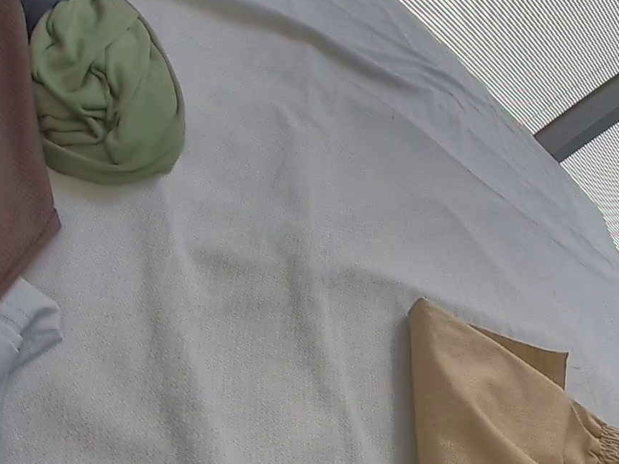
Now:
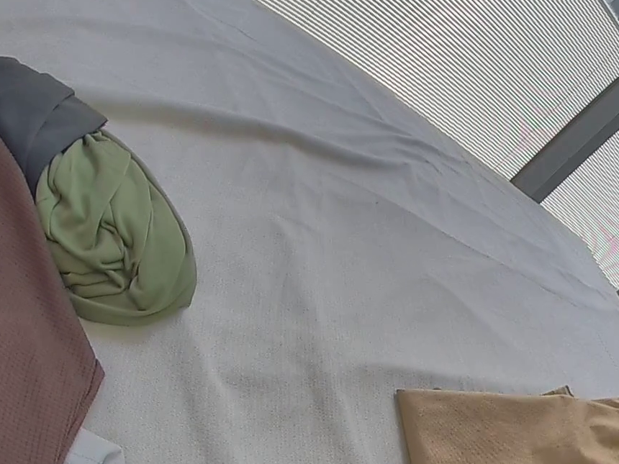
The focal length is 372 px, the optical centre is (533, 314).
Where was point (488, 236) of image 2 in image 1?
[504, 178]
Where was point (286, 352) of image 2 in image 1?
[268, 239]
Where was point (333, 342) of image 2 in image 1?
[322, 240]
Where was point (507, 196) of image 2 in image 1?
[527, 146]
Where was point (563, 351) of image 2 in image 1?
[566, 305]
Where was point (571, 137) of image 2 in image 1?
[601, 100]
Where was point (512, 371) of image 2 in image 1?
[512, 312]
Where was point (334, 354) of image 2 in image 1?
[321, 251]
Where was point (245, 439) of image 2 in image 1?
[202, 322]
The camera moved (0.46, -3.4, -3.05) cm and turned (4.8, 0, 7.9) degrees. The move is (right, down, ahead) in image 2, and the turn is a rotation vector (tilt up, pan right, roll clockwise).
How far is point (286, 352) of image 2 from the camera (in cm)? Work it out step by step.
Match in image 1: (268, 239)
Lens distortion: too large to triangulate
Depth by eye ≈ 23.7 cm
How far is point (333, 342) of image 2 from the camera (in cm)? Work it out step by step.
Match in image 1: (322, 240)
Lens distortion: too large to triangulate
Depth by eye ≈ 27.6 cm
